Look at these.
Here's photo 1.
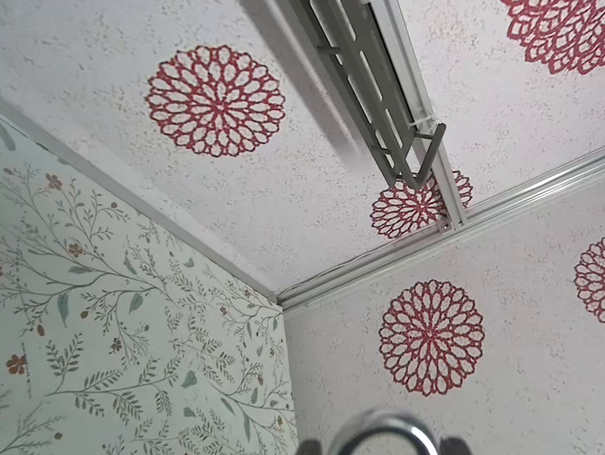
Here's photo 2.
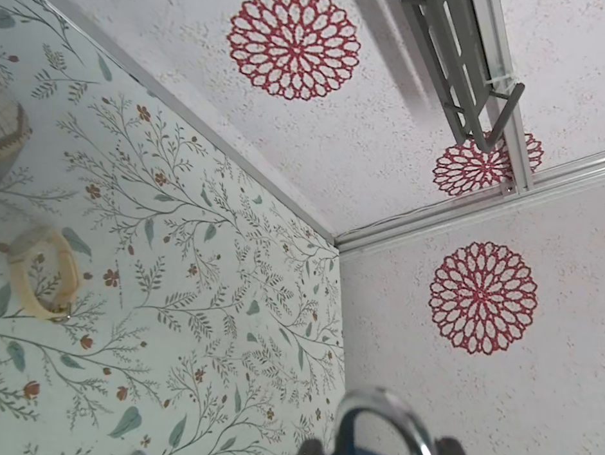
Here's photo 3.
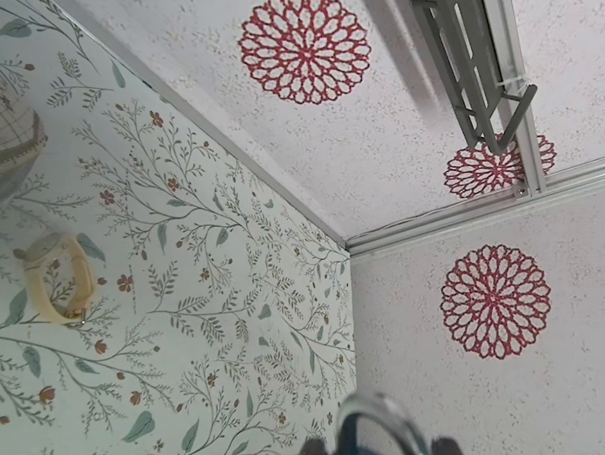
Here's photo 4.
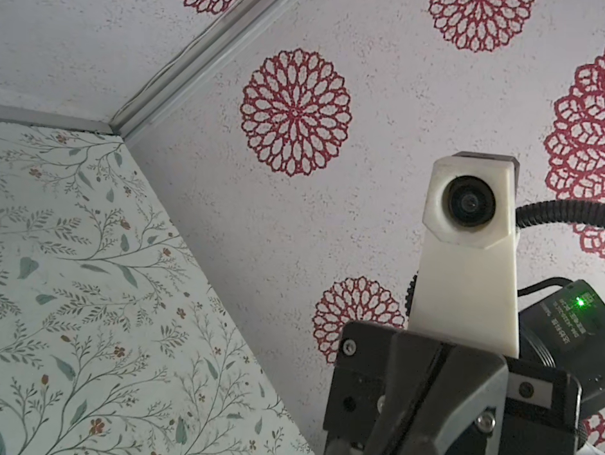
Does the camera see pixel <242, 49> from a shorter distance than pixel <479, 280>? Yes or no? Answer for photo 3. Yes
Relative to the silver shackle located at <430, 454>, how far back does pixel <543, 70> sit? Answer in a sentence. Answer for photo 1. It's 20.0 inches farther away.
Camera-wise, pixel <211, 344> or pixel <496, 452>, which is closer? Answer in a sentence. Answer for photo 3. Pixel <211, 344> sits closer.
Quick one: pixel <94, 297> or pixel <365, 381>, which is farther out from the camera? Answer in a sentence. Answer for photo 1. Pixel <365, 381> is the farther one.
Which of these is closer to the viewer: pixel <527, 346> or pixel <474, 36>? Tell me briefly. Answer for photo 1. Pixel <474, 36>, it seems.
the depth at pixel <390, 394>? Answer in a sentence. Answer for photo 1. Pixel <390, 394> sits about 31.5 inches away.
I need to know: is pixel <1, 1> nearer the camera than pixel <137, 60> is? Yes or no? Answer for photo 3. Yes
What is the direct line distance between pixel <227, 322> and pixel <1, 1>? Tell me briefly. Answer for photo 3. Around 14.6 inches, point to point.
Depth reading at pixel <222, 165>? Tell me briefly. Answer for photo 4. Maybe 33.1 inches.
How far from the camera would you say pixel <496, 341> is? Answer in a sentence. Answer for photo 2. It's about 29.1 inches away.
